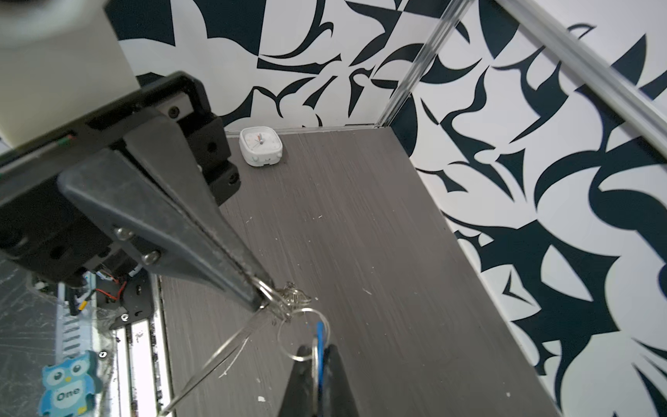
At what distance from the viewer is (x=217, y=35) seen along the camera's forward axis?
499 mm

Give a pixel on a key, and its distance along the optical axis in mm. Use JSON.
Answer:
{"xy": [315, 360], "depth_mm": 83}

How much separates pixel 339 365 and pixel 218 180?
11.6 cm

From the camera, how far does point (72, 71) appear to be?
89mm

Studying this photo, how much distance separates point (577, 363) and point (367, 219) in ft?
1.723

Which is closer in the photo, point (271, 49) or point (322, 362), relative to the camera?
point (322, 362)

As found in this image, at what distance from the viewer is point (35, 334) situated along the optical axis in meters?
0.330

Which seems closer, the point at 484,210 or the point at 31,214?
the point at 31,214

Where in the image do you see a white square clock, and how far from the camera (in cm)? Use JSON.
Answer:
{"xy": [261, 147], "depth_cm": 59.1}

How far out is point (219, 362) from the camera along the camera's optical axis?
40.0cm

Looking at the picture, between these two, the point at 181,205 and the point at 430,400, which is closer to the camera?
the point at 181,205

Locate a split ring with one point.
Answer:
(284, 345)

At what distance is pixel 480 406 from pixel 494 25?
2.521ft

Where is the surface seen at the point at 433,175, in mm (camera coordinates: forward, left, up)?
(815, -300, 94)

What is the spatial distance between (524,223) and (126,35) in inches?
35.01

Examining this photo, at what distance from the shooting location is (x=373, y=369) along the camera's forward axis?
0.489m

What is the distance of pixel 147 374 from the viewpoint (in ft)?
1.181

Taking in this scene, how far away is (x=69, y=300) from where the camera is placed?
355 mm

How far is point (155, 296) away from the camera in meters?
0.408

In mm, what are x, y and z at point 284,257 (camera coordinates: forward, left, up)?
(527, 103, -94)
